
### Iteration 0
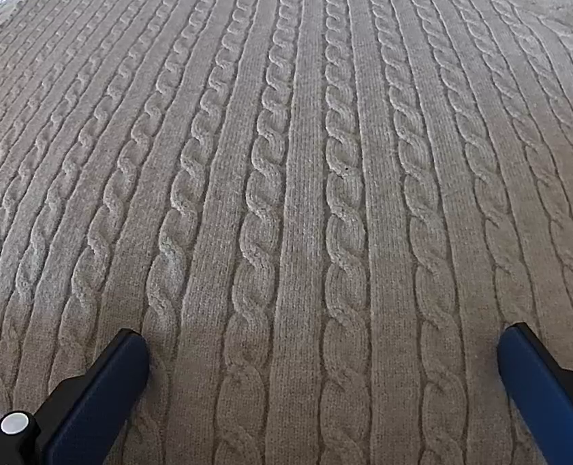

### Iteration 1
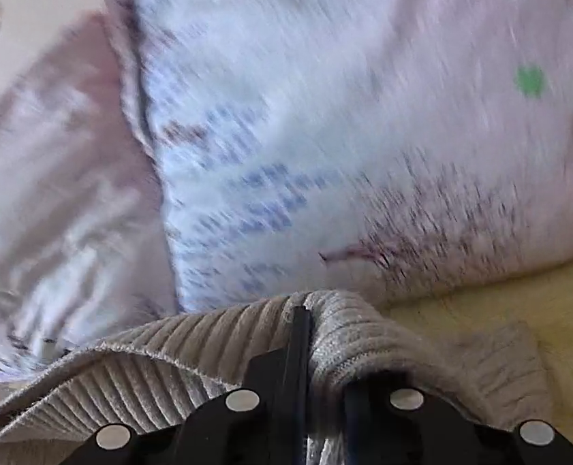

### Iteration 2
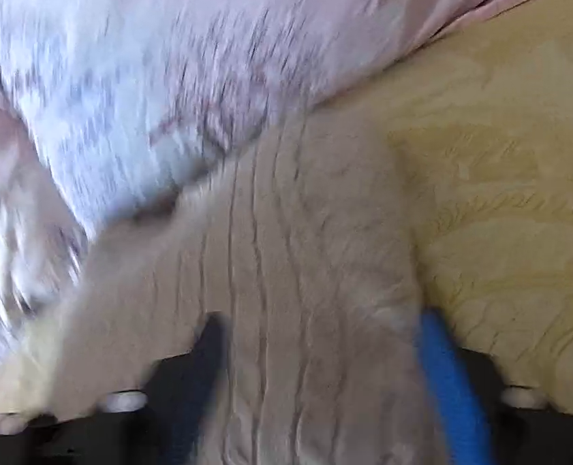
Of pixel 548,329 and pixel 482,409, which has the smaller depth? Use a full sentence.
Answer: Of pixel 548,329 and pixel 482,409, nearest the camera position is pixel 482,409.
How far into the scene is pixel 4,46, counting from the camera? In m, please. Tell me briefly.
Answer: From the lens, pixel 4,46 is about 0.297 m away.
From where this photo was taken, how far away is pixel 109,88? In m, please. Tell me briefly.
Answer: From the lens, pixel 109,88 is about 0.268 m away.
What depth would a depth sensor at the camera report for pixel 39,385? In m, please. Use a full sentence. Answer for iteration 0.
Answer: Judging by eye, pixel 39,385 is 0.105 m from the camera.
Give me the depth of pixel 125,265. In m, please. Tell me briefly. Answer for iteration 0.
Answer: Pixel 125,265 has a depth from the camera of 0.128 m.
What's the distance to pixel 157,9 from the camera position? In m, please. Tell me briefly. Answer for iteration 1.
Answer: The depth of pixel 157,9 is 0.345 m.
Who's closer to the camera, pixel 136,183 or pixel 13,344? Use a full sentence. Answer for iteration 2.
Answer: When pixel 136,183 and pixel 13,344 are compared by distance to the camera, the closer is pixel 136,183.
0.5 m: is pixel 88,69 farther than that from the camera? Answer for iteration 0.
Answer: no
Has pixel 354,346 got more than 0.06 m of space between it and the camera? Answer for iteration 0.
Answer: yes
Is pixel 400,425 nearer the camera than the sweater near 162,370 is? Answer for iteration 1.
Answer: yes
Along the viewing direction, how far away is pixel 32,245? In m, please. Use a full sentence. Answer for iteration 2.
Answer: The estimated depth of pixel 32,245 from the camera is 0.389 m.
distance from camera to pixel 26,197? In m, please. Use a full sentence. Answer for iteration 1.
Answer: Seen from the camera, pixel 26,197 lies at a depth of 0.366 m.
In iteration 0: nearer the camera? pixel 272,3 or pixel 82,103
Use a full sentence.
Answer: Weighing pixel 272,3 against pixel 82,103 for camera distance, the nearer is pixel 82,103.
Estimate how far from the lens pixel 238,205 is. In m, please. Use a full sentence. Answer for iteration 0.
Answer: The estimated depth of pixel 238,205 from the camera is 0.141 m.
